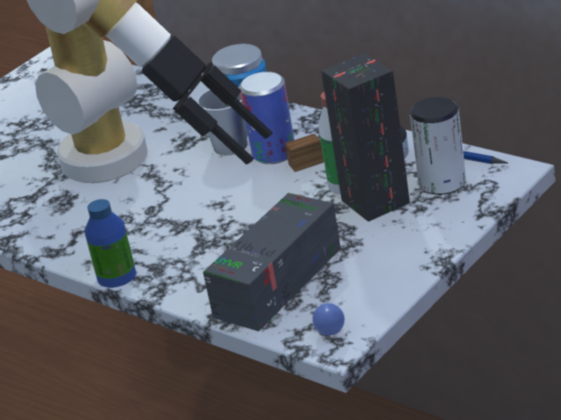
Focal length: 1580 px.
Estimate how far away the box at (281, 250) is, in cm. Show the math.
Real size ≈ 21.6 cm
Edges: (214, 318), (330, 202)
Apparent size = √((330 − 214)² + (318 − 202)²) = 164 px
Depth = focal length × real size ÷ apparent size = 1580 × 21.6 ÷ 164 = 208.1 cm
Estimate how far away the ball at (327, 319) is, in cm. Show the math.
Real size ≈ 3.8 cm
Edges: (312, 319), (344, 319)
Apparent size = 344 − 312 = 32 px
Depth = focal length × real size ÷ apparent size = 1580 × 3.8 ÷ 32 = 187.6 cm
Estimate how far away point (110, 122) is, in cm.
232.4
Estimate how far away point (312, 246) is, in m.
2.03
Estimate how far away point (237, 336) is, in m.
1.97
